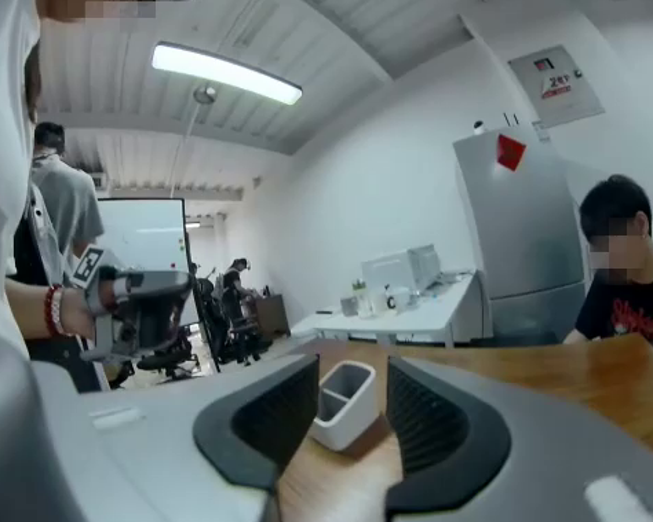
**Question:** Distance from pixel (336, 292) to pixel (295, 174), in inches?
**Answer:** Around 70.0 in.

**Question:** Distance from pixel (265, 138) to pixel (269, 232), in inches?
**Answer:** Around 59.4 in.

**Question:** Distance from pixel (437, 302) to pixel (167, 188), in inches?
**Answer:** Around 173.4 in.

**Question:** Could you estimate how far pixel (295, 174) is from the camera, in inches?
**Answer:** Somewhere near 113.4 in.

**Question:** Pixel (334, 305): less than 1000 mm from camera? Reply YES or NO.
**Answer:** NO.

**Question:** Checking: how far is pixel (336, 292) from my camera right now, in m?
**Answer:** I'd estimate 2.520 m.

